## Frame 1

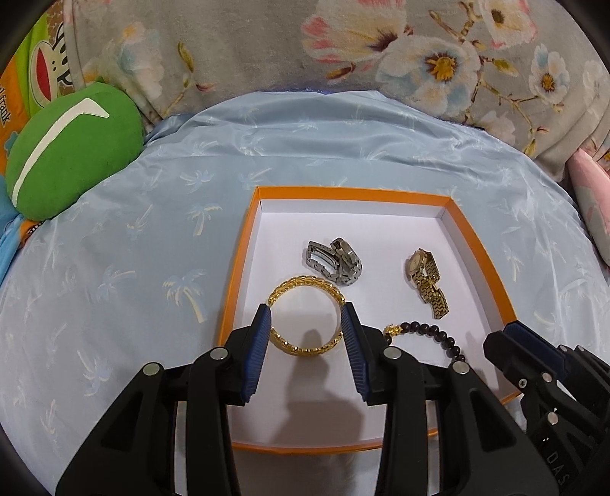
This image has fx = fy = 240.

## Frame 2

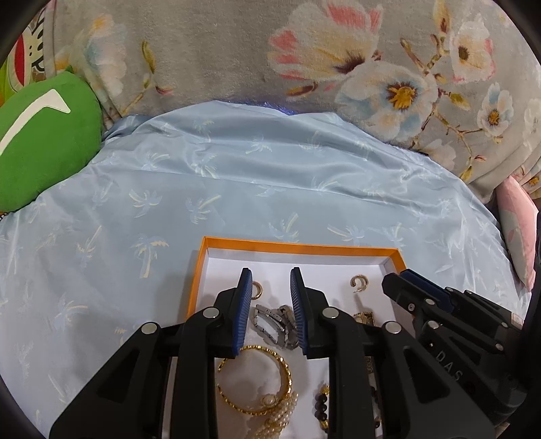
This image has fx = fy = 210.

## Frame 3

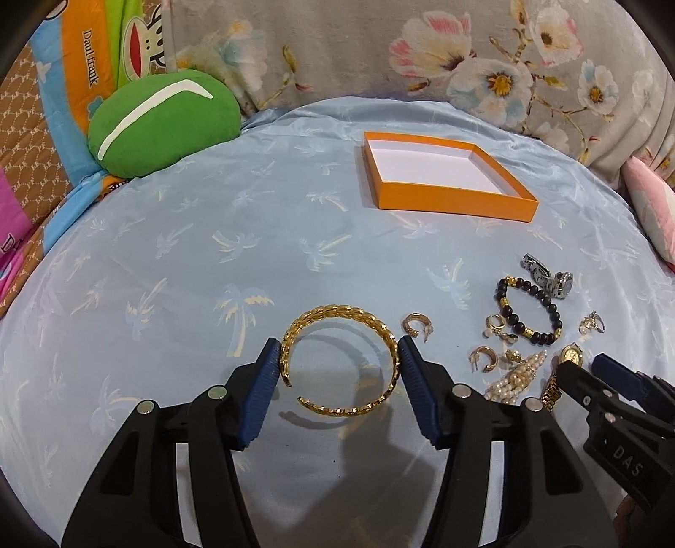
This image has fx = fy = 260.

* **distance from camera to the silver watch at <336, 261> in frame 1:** 7 inches
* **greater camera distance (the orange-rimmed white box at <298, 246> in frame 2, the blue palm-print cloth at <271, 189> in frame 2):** the blue palm-print cloth
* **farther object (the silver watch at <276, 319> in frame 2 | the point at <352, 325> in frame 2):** the silver watch at <276, 319> in frame 2
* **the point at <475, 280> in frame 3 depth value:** 7 inches
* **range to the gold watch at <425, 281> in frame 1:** 7 inches
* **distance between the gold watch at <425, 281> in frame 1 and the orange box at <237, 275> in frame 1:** 6 inches
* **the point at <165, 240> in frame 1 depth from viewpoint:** 8 inches
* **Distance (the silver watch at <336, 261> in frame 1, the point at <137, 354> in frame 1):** 7 inches
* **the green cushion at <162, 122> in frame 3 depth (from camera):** 14 inches
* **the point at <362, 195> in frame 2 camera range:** 12 inches
